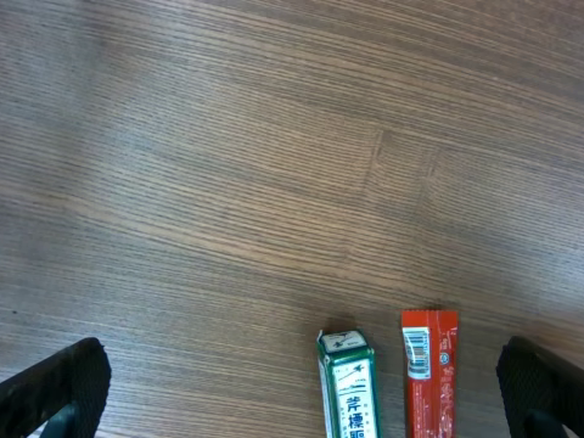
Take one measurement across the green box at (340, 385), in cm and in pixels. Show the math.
Physical size ~ 3.0 cm
Opposite edges: (322, 387), (374, 383)
Size in pixels = sqrt((374 - 322)**2 + (387 - 383)**2) = 52 px
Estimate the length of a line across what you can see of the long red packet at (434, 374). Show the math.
Physical size ~ 3.0 cm
Opposite edges: (408, 374), (454, 374)
Size in pixels = 454 - 408 = 46 px
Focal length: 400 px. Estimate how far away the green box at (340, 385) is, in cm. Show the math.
Distance from the camera = focal length * physical size / size in pixels = 400 * 3.0 / 52 = 23.1 cm
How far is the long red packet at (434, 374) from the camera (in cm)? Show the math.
Distance from the camera = focal length * physical size / size in pixels = 400 * 3.0 / 46 = 26.1 cm
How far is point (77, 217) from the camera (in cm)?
22.4
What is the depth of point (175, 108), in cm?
22.3
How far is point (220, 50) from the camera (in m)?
0.22
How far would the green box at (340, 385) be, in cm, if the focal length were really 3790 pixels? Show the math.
Distance from the camera = focal length * physical size / size in pixels = 3790 * 3.0 / 52 = 218.7 cm
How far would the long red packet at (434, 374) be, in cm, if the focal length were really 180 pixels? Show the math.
Distance from the camera = focal length * physical size / size in pixels = 180 * 3.0 / 46 = 11.7 cm
